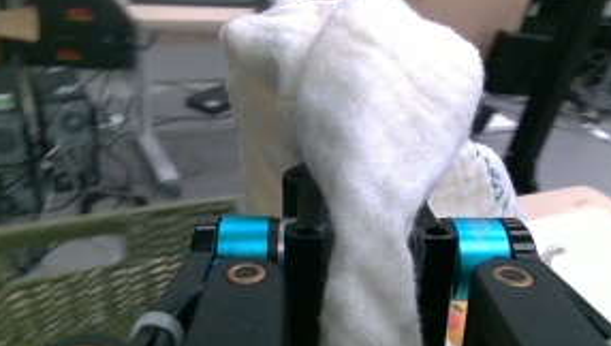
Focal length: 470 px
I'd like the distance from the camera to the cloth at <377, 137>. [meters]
0.09 metres

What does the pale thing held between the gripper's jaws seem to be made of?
Woven fabric

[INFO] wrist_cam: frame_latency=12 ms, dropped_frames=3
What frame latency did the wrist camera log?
The logged frame latency was 12 ms.

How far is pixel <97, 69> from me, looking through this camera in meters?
2.57 metres

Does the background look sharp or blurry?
Rather blurry

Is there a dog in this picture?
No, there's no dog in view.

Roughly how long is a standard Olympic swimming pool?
50 metres

